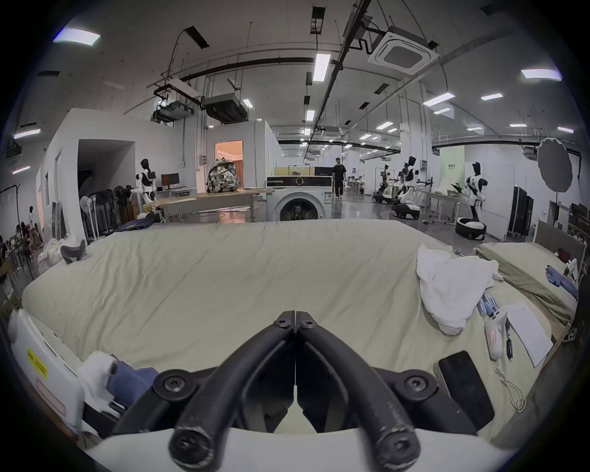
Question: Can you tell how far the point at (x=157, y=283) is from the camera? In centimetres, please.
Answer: 38.5

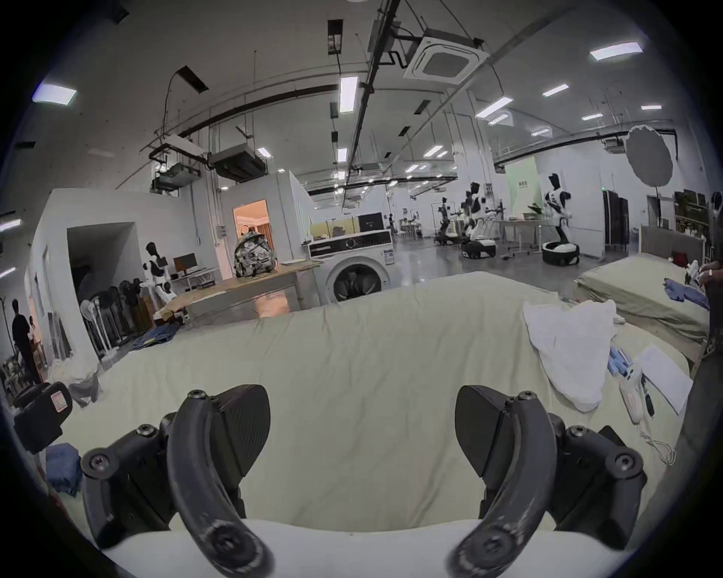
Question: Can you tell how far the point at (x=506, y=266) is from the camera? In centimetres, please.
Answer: 310.4

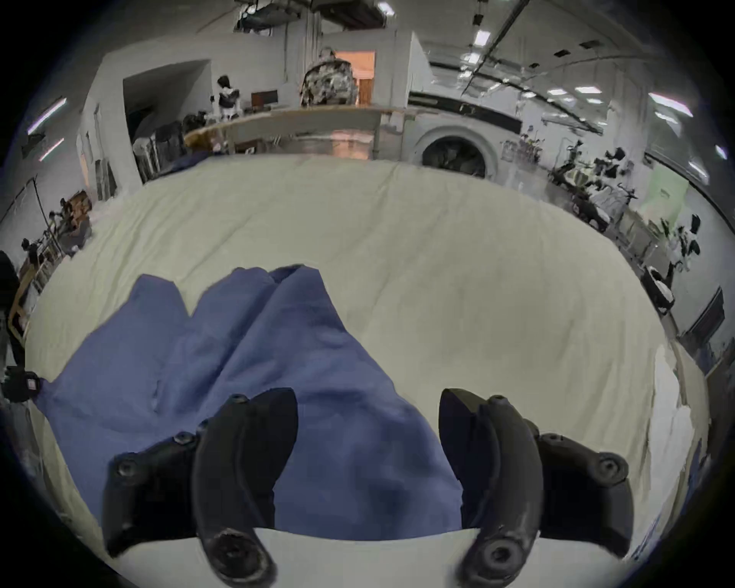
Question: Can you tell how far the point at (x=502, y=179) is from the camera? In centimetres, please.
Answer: 89.2

